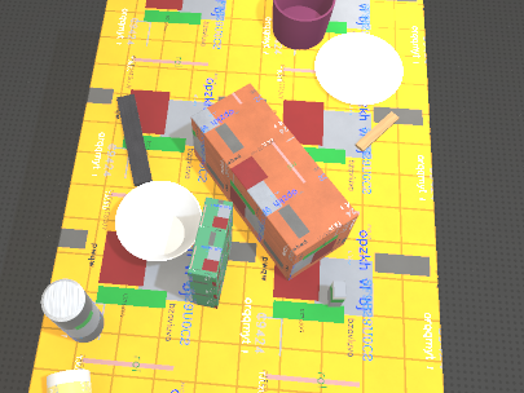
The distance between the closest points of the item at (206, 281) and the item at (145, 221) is 0.3 inches.
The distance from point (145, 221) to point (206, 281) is 8.0 inches.
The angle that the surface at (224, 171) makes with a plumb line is 1 degree.
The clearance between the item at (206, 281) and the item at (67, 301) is 4.9 inches.
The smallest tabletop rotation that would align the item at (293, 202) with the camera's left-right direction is 55 degrees.
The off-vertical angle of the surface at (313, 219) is 90 degrees.
